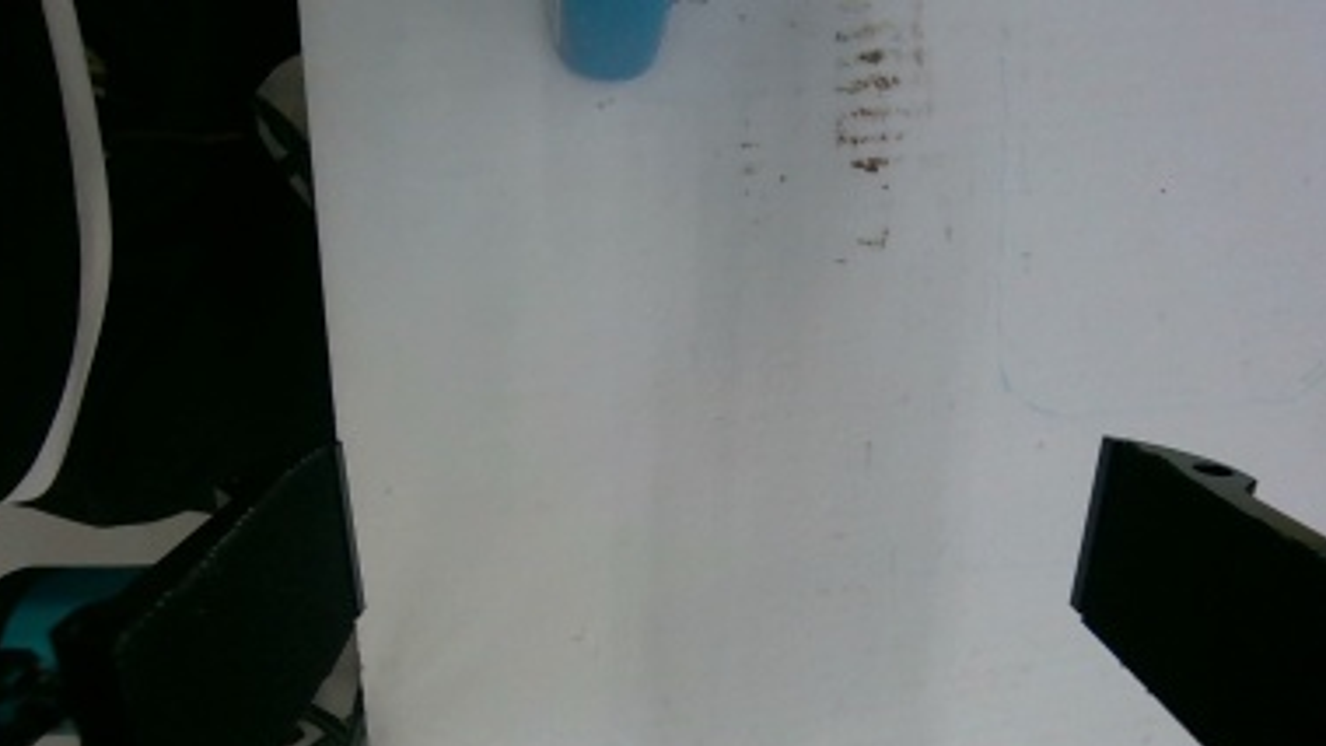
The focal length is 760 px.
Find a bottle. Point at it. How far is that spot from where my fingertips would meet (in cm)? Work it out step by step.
Where the fingertips would meet: at (692, 463), depth ≈ 11.2 cm
Bottle: at (607, 40), depth ≈ 27.5 cm
Forward = object depth − fingertip depth = 27.5 − 11.2 = 16.3 cm
Right of the fingertips ≈ -1.8 cm
Down from the fingertips ≈ -14.4 cm
Distance = √(forward² + right² + down²) = √(16.3² + (-1.8)² + (-14.4)²) = 21.8 cm
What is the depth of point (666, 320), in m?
0.334
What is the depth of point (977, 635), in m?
0.370
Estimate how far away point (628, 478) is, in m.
0.342
